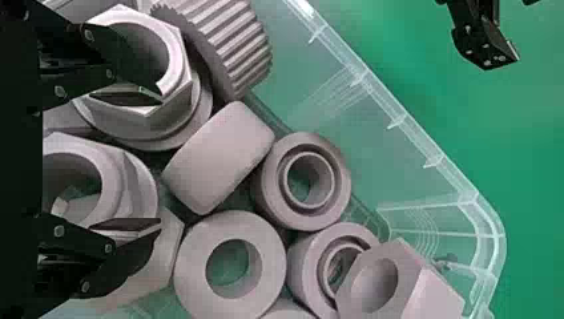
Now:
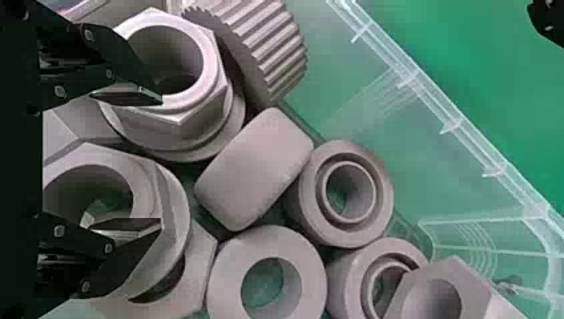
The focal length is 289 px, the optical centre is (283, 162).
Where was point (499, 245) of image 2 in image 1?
[440, 227]
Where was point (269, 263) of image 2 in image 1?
[233, 244]
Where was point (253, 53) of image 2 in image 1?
[217, 51]
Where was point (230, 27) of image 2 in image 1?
[195, 25]
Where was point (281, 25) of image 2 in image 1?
[245, 24]
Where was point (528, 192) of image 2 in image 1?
[461, 180]
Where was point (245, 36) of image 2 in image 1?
[210, 34]
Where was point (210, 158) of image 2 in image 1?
[178, 147]
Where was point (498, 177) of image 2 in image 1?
[437, 167]
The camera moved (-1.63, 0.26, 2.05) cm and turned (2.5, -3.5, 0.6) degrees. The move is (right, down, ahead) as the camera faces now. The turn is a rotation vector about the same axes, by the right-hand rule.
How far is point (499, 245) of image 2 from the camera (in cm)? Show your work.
In image 1: (440, 227)
Lens distortion: small
With the camera's turn undone = (440, 227) rotated by (-2.5, 3.5, -0.6) degrees = (466, 241)
Disparity in x = 466 − 499 = -33 px
Pixels from centre = 466 − 283 = 183 px
Depth = (focal length × move right − pixels from centre × move ahead) ÷ disparity = (289 × (-1.63) − 183 × 2.05) ÷ (-33) = (-471.07 − 375.15) ÷ (-33) = -846.22 ÷ (-33) = 25.6 cm
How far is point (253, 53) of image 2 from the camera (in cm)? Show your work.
In image 1: (217, 51)
Lens distortion: small
With the camera's turn undone = (217, 51) rotated by (-2.5, 3.5, -0.6) degrees = (235, 67)
Disparity in x = 235 − 253 = -18 px
Pixels from centre = 235 − 283 = -48 px
Depth = (focal length × move right − pixels from centre × move ahead) ÷ disparity = (289 × (-1.63) − (-48) × 2.05) ÷ (-18) = (-471.07 − (-98.4)) ÷ (-18) = -372.67 ÷ (-18) = 20.7 cm
